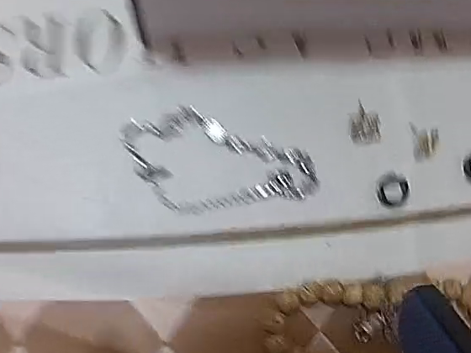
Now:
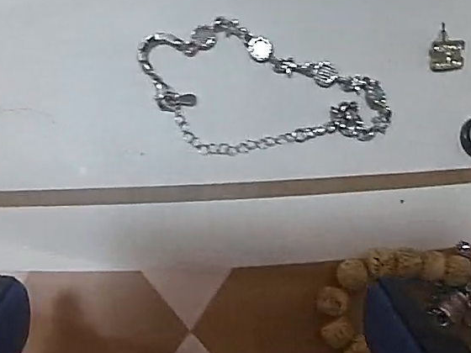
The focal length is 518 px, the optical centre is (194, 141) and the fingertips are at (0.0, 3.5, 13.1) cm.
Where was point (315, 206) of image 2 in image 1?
[259, 249]
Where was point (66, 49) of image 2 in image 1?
[69, 133]
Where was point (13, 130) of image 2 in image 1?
[31, 194]
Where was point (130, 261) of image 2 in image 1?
[120, 293]
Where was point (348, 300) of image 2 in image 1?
[285, 320]
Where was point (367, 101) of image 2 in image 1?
[300, 170]
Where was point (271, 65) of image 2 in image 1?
[224, 144]
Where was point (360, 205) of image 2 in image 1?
[294, 248]
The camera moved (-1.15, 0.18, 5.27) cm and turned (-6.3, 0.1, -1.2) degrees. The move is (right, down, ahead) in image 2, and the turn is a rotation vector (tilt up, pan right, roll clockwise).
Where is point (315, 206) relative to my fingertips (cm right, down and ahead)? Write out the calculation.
Match in image 1: (259, 249)
Lens distortion: small
With the camera's turn undone = (259, 249) rotated by (6.3, -0.1, 1.2) degrees = (255, 192)
Parallax in x = 255 - 315 = -60 px
Pixels from centre = 255 - 194 = 61 px
Depth = (focal length * move right - pixels from centre * move ahead) / parallax = (518 * (-1.15) - 61 * 5.27) / (-60) = (-595.7 - 321.47) / (-60) = -917.17 / (-60) = 15.3 cm
Right of the camera = (x - centre x) * depth / focal length = (315 - 194) * 15.3 / 518 = 3.6 cm
Down from the camera = (y - centre y) * depth / focal length = (206 - 141) * 15.3 / 518 = 1.9 cm
From the fingertips = (right, down, depth) - fingertips = (3.6, 1.9, 15.3) - (0.0, 3.5, 13.1) = (3.6, -1.6, 2.2) cm
Between the fingers? no
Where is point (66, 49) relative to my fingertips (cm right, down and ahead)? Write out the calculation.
Match in image 1: (69, 133)
Lens distortion: too large to triangulate
Depth: about 15.8 cm
Right of the camera = (x - centre x) * depth / focal length = (66 - 194) * 15.8 / 518 = -3.9 cm
Down from the camera = (y - centre y) * depth / focal length = (49 - 141) * 15.8 / 518 = -2.8 cm
From the fingertips = (right, down, depth) - fingertips = (-3.9, -2.8, 15.8) - (0.0, 3.5, 13.1) = (-3.9, -6.3, 2.7) cm
Between the fingers? no
